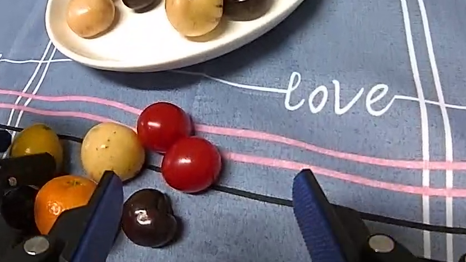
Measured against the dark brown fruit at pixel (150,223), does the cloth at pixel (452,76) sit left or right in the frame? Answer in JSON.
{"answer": "right"}
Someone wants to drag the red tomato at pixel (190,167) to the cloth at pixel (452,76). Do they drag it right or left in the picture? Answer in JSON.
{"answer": "right"}
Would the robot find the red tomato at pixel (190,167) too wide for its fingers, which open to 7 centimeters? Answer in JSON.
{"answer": false}
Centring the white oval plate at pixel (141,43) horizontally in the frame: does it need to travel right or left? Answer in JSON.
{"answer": "right"}
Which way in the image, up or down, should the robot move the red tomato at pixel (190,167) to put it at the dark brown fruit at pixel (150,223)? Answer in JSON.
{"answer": "down"}
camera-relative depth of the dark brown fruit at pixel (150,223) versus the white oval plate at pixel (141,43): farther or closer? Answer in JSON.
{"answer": "closer"}
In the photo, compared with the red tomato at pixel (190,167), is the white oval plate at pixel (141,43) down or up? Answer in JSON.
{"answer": "up"}
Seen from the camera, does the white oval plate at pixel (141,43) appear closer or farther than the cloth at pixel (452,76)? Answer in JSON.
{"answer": "farther"}
